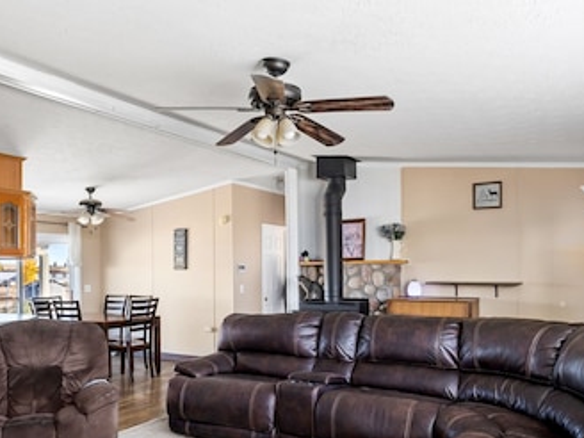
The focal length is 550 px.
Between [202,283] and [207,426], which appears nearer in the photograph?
[207,426]

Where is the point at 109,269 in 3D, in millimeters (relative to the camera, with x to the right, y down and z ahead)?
(-3035, 856, 8977)

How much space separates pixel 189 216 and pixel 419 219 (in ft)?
11.3

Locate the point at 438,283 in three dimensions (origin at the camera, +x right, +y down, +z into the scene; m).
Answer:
(1.67, 0.76, 6.32)

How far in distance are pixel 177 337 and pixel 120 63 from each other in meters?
5.48

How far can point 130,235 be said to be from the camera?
8.79 m

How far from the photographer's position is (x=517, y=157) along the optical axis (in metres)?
5.94

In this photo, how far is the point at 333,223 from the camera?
20.1ft

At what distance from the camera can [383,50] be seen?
313cm

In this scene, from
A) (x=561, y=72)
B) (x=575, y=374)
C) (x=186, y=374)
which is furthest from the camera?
(x=186, y=374)

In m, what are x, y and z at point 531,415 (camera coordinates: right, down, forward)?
(1.33, 1.10, 3.05)

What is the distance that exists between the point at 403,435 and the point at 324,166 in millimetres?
3541

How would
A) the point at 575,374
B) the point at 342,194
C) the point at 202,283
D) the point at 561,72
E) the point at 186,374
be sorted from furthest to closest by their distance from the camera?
the point at 202,283 → the point at 342,194 → the point at 186,374 → the point at 561,72 → the point at 575,374

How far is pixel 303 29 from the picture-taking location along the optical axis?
2866 millimetres

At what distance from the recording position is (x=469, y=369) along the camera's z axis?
3597 mm

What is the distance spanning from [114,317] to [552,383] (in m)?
5.09

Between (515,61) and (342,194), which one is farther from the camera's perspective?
(342,194)

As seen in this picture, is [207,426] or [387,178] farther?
[387,178]

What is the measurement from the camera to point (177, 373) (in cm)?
424

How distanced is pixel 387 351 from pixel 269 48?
7.22 ft

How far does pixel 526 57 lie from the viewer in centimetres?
319

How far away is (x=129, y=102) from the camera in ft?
13.5

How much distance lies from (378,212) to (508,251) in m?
1.49
